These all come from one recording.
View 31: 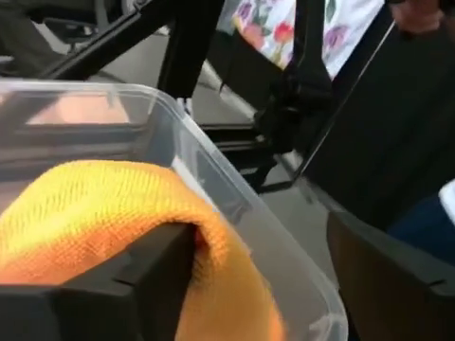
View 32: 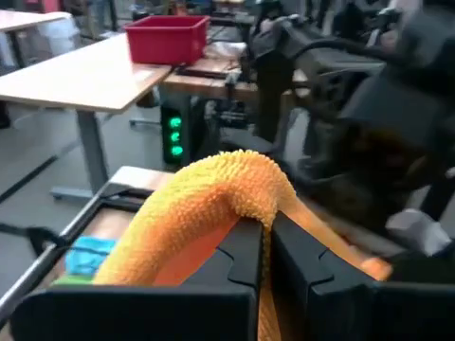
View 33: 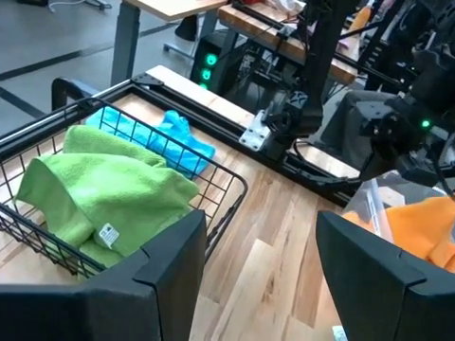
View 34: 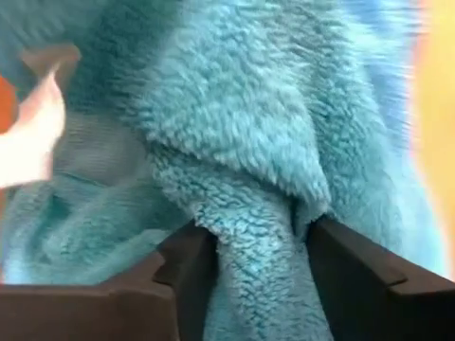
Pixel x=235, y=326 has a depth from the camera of 9.0 cm.
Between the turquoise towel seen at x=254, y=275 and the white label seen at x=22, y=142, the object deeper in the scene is the white label.
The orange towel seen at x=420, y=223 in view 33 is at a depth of 45.9 cm.
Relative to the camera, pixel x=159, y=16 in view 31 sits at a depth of 30.3 cm.
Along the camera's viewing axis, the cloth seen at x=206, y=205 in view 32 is 9.9 cm out.
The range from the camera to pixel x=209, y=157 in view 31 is 25.4 cm.
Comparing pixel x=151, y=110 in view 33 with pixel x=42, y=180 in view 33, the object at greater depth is pixel x=151, y=110 in view 33.
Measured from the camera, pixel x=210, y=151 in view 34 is 8.7 cm away.
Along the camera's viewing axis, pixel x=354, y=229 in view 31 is 8.6 cm out.
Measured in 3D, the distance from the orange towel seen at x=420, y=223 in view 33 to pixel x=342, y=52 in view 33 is 146.8 cm.
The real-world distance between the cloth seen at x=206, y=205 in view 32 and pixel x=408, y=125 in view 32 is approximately 13.1 cm.
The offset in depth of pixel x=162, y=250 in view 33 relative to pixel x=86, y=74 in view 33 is -226.4 cm.
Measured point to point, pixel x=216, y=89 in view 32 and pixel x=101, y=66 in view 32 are 74.8 cm apart.
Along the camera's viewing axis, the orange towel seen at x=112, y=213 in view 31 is 9.0 cm out.
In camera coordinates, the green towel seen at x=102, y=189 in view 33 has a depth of 36.6 cm.
